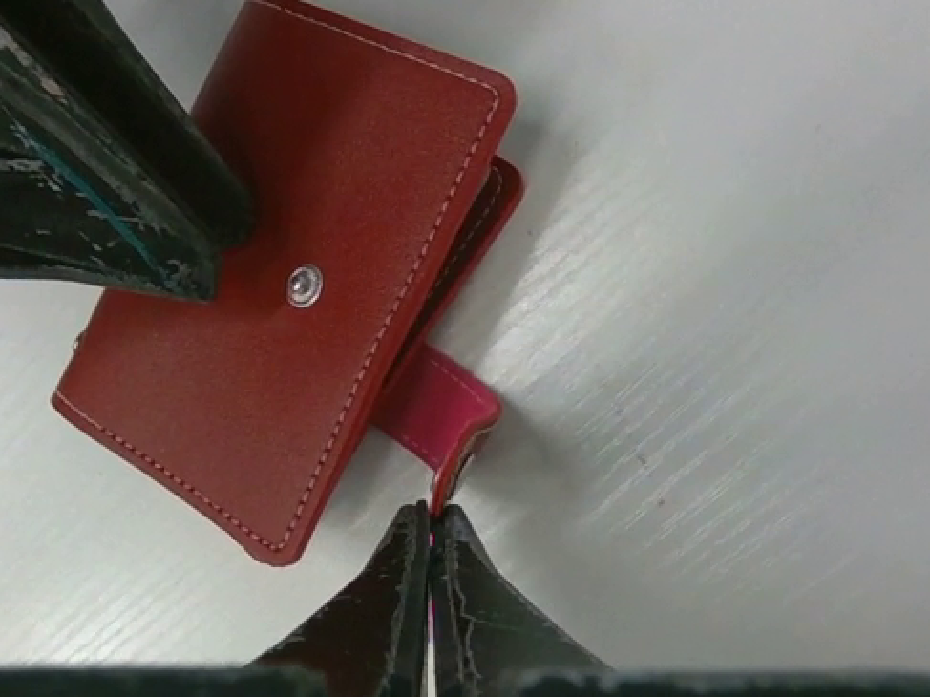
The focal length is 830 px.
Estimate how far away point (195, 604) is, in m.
0.201
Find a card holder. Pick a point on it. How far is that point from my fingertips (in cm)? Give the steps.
Where the fingertips would meet: pixel (430, 520), depth: about 15.0 cm
Card holder: pixel (232, 386), depth: about 17.1 cm
Ahead = object depth - fingertip depth = 17.1 - 15.0 = 2.1 cm
Right of the fingertips: about -4.1 cm
Down from the fingertips: about -2.5 cm
Total distance = sqrt(ahead^2 + right^2 + down^2) = sqrt(2.1^2 + (-4.1)^2 + (-2.5)^2) = 5.2 cm
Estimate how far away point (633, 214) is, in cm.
16.4
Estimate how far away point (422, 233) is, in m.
0.156
